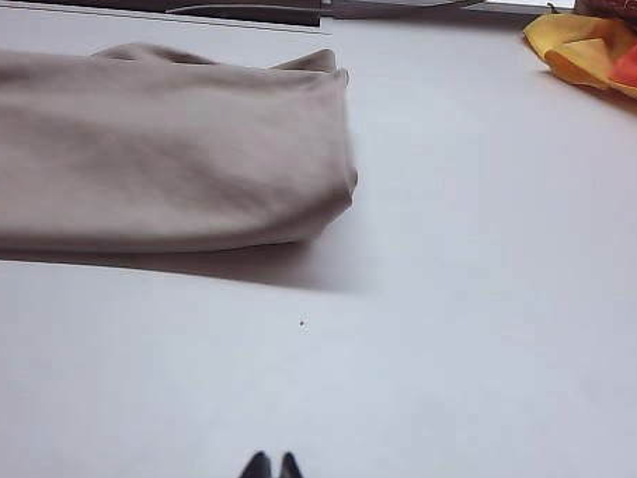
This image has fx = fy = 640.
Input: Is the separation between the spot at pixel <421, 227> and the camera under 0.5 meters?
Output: yes
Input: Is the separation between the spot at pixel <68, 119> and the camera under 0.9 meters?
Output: yes
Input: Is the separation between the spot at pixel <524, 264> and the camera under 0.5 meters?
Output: yes
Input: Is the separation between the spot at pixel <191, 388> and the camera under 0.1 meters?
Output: no
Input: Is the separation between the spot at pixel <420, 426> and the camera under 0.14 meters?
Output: no
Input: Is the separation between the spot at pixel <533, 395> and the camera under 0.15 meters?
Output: no
